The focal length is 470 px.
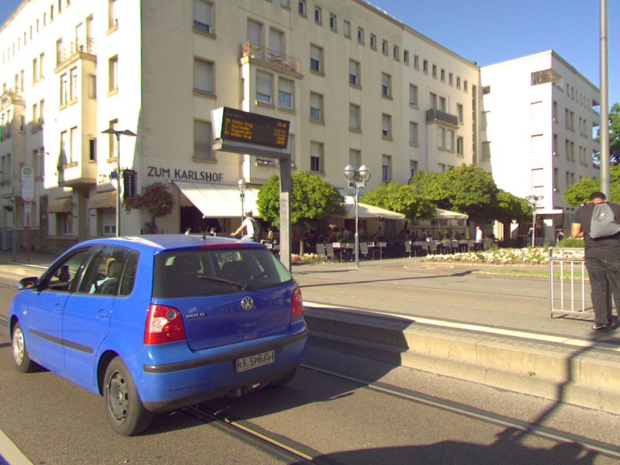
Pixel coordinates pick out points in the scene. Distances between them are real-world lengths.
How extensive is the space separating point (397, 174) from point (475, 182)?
311 inches

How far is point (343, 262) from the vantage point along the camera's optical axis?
2319 cm

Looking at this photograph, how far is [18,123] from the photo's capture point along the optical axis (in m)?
37.4

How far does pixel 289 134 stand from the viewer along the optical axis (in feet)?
33.1

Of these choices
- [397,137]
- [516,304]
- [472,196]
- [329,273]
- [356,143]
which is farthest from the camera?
[397,137]

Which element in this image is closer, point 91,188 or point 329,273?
point 329,273

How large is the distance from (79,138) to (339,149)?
16.1 meters

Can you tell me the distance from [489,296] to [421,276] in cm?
578

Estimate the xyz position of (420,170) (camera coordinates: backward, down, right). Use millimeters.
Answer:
(-40708, -5304, 9936)

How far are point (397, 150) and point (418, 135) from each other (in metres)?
3.53

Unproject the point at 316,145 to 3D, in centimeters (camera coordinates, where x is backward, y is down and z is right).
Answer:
(-3218, -585, 50)

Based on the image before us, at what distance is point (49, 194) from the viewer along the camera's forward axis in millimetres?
33603

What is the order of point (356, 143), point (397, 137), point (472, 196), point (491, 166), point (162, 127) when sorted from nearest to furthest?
point (162, 127) < point (472, 196) < point (356, 143) < point (397, 137) < point (491, 166)

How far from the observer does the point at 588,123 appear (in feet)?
171

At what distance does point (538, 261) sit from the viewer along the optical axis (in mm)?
16484

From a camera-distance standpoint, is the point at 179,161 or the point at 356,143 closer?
the point at 179,161

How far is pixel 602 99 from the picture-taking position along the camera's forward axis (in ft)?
18.1

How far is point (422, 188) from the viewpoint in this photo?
35.2 metres

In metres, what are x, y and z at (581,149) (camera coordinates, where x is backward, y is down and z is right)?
(-50.28, -9.13, 30.98)

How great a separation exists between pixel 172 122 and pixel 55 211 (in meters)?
11.5

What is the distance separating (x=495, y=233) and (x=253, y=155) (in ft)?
141

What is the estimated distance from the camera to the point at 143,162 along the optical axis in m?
23.8

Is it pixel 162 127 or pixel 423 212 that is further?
pixel 423 212
